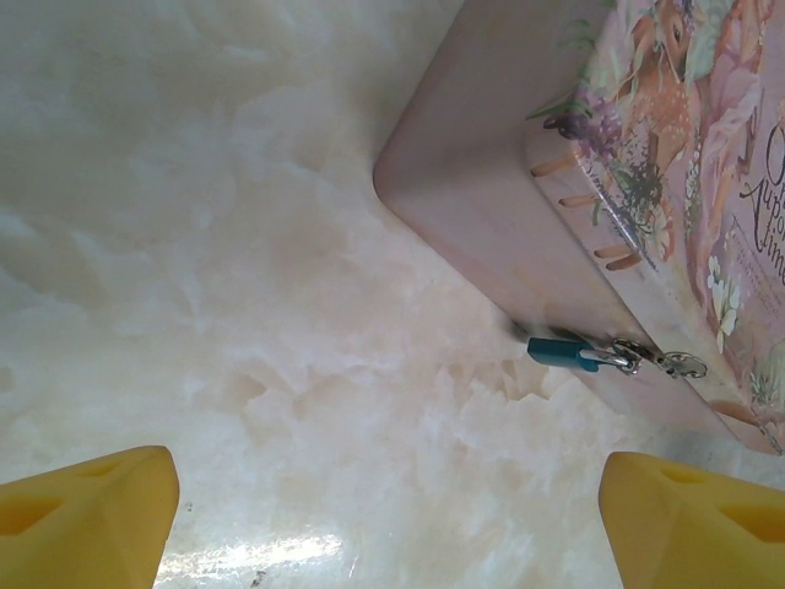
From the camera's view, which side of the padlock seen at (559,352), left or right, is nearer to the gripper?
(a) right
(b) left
b
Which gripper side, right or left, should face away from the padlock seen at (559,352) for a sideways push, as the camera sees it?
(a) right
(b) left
b
